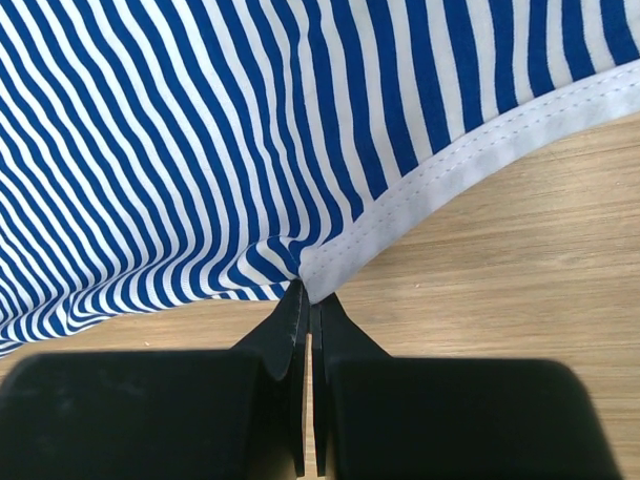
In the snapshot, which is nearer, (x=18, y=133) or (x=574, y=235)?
(x=574, y=235)

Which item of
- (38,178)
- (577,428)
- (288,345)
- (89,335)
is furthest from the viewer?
(89,335)

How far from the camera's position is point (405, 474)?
0.096 ft

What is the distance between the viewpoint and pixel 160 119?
147mm

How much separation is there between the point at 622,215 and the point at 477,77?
2.64 inches

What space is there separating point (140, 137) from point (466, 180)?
11.6cm

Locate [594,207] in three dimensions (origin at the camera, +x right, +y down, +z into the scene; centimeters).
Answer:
(8.8, -1.1, 13.2)

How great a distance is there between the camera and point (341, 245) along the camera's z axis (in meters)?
0.135

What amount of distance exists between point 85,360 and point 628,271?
0.532 ft

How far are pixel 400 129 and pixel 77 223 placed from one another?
0.476ft

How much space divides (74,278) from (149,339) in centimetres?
4.7

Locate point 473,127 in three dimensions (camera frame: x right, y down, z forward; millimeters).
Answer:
(45, -33, 119)

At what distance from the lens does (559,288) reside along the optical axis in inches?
5.77

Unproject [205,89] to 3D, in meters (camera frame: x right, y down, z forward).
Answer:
(-0.039, -0.051, 0.138)

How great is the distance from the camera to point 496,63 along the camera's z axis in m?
0.112

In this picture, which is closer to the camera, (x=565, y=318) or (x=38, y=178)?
(x=565, y=318)

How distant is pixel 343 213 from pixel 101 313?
0.433 feet

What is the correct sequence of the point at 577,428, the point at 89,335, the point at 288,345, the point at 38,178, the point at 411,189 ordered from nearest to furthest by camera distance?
the point at 577,428
the point at 288,345
the point at 411,189
the point at 38,178
the point at 89,335

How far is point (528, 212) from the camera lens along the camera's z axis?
137 mm

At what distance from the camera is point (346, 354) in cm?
8.1

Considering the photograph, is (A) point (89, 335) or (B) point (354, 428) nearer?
(B) point (354, 428)

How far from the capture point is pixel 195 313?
194 mm

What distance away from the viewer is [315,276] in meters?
0.134
